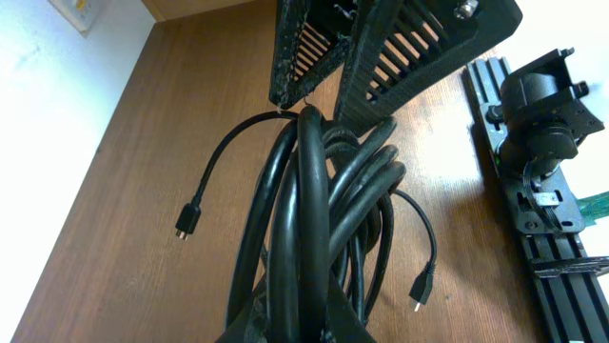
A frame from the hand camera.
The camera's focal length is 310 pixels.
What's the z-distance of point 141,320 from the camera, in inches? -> 17.7 in
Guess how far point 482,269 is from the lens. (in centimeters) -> 37.7 cm
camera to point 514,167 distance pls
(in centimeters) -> 38.3 cm
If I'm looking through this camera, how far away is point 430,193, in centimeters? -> 44.0 cm
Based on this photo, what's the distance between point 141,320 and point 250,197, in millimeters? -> 239 mm
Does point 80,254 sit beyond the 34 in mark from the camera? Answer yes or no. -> no
